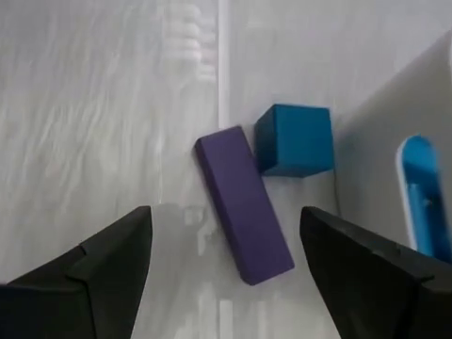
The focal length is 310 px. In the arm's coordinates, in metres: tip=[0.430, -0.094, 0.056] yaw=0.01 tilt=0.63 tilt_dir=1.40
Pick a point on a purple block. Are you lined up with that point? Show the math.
Purple block: pixel (244, 218)
Going straight down, the gripper lands at: (200, 231)
Gap right in the image ≈ 0.019 m
Gap up in the image ≈ 0.006 m
Image right, in the arm's axes = (cos(yaw), sin(yaw)) = (cos(0.01), sin(0.01)) = (1.000, 0.010)
Image up, in the arm's axes = (-sin(yaw), cos(yaw)) = (-0.010, 1.000)
Move = gap right * image right + gap up * image up = 0.019 * (1.000, 0.010) + 0.006 * (-0.010, 1.000) = (0.019, 0.006) m
New position = tip + move = (0.430, -0.094) + (0.019, 0.006) = (0.449, -0.088) m
Distance to move = sqrt(0.019^2 + 0.006^2) = 0.01992 m
Lined up (within 0.02 m)? 0.01992 < 0.02, so yes
